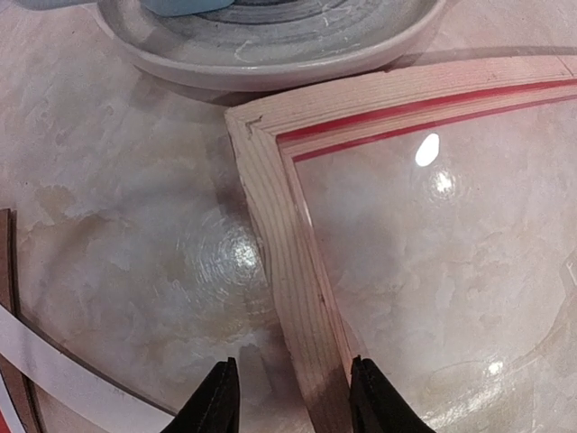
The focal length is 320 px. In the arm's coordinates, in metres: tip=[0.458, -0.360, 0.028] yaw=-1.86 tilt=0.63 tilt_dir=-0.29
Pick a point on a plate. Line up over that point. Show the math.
Plate: pixel (255, 45)
Going straight down, the gripper lands at: (293, 374)
Gap right in the picture ~ -0.013 m
Gap up in the picture ~ 0.127 m
Picture right, in the arm's axes = (cos(yaw), sin(yaw)) = (cos(-1.86), sin(-1.86)) = (-0.285, -0.958)
Picture up, in the arm's axes = (-sin(yaw), cos(yaw)) = (0.958, -0.285)
Move = gap right * picture right + gap up * picture up = -0.013 * (-0.285, -0.958) + 0.127 * (0.958, -0.285) = (0.125, -0.024) m
Target = tip + move = (0.458, -0.360) + (0.125, -0.024) = (0.583, -0.384) m
Length of the move = sqrt(0.125**2 + (-0.024)**2) = 0.127 m
Already lined up (within 0.02 m)? 0.127 >= 0.02, so no
